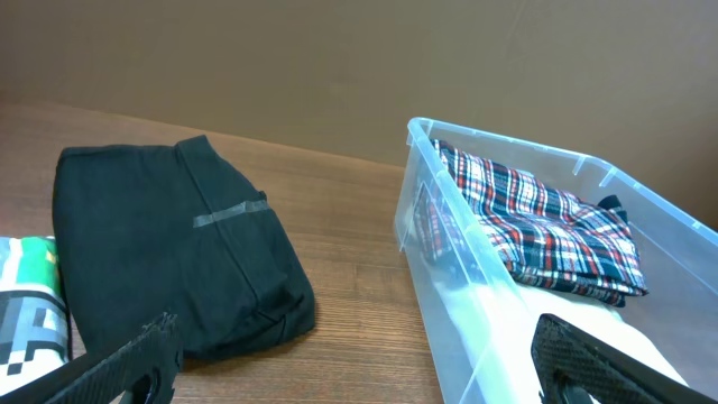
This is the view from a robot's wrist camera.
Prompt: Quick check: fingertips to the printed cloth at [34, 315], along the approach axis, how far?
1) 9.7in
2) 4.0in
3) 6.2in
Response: 2) 4.0in

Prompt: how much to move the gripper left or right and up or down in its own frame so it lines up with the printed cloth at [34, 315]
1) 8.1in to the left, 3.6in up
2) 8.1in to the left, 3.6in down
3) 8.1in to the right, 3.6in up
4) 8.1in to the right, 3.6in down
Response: 2) 8.1in to the left, 3.6in down

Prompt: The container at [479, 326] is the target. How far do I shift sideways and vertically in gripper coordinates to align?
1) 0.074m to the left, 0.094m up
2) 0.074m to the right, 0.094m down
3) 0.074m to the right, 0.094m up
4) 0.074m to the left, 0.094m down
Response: 2) 0.074m to the right, 0.094m down

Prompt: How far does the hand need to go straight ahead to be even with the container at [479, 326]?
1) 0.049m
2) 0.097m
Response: 2) 0.097m

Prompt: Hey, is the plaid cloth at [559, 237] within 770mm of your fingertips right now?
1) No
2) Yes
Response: 2) Yes

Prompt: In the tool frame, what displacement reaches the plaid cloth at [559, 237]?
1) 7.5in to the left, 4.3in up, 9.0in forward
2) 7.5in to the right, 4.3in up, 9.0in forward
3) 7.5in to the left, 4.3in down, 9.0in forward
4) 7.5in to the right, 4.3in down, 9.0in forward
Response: 4) 7.5in to the right, 4.3in down, 9.0in forward

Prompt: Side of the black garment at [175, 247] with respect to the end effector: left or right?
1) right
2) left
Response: 2) left

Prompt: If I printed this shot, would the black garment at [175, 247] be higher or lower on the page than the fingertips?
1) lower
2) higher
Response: 2) higher

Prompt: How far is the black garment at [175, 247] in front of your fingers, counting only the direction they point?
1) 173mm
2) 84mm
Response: 1) 173mm

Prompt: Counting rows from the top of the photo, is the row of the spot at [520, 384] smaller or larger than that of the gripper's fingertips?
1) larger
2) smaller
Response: 1) larger

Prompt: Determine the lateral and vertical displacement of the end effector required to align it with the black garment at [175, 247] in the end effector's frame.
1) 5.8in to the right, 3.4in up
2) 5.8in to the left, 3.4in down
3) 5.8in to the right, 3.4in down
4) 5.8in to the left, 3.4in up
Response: 2) 5.8in to the left, 3.4in down

